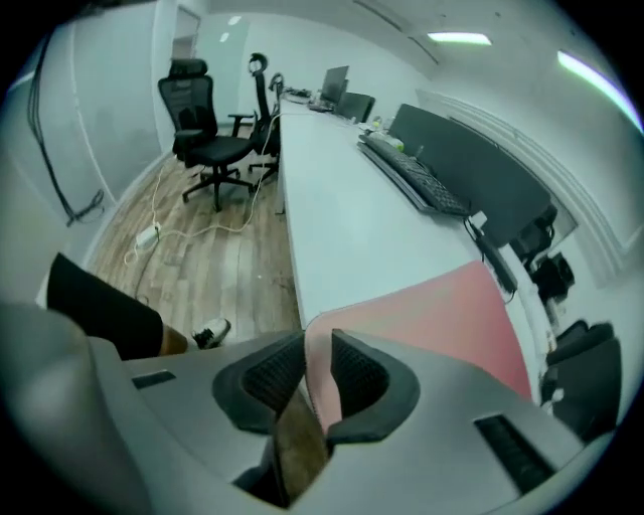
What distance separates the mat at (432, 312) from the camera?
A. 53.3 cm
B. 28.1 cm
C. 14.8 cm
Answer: C. 14.8 cm
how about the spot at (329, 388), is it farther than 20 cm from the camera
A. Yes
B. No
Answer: B. No
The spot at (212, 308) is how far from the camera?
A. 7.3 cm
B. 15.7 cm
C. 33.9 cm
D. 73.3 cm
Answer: D. 73.3 cm
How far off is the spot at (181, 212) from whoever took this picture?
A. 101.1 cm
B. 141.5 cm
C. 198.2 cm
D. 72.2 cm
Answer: A. 101.1 cm
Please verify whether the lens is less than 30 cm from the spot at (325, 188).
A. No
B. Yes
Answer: B. Yes
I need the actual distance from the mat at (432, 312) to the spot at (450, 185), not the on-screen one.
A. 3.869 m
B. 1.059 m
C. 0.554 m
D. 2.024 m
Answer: C. 0.554 m
